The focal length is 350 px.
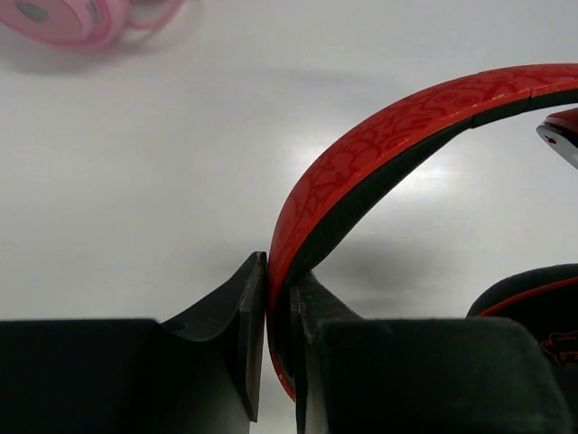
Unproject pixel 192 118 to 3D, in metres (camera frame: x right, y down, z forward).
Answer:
(-0.078, -0.081, 0.277)

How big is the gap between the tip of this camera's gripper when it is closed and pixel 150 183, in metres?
0.16

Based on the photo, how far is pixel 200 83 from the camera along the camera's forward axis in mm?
280

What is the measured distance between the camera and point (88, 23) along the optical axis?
0.23 meters

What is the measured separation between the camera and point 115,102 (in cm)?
27.3

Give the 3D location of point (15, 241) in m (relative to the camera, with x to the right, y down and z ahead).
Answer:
(-0.202, 0.014, 0.256)

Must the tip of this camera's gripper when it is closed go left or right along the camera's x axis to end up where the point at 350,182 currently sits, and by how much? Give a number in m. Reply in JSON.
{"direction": "right", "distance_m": 0.022}

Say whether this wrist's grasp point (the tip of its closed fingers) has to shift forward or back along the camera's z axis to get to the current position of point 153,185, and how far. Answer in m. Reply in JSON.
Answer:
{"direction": "forward", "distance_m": 0.120}

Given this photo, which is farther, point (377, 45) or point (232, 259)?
point (377, 45)

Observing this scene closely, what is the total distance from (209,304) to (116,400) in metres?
0.06

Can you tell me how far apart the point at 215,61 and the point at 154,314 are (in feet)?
0.66

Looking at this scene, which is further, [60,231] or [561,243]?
[561,243]

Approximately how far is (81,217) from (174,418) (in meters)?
0.26

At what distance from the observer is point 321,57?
0.956ft

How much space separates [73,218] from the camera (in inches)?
10.30

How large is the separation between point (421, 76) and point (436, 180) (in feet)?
0.29

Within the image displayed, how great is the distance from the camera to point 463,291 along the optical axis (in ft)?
0.92

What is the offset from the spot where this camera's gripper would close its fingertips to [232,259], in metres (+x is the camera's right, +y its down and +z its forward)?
(-0.039, 0.012, 0.120)

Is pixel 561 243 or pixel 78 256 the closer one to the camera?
pixel 78 256

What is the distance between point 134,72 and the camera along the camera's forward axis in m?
0.28

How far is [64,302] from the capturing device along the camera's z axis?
25.5 centimetres

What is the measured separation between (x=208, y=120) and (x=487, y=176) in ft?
0.77

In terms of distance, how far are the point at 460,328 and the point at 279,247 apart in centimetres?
8.1

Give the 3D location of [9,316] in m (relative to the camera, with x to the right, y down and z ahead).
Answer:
(-0.203, 0.068, 0.251)

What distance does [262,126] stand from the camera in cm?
28.1
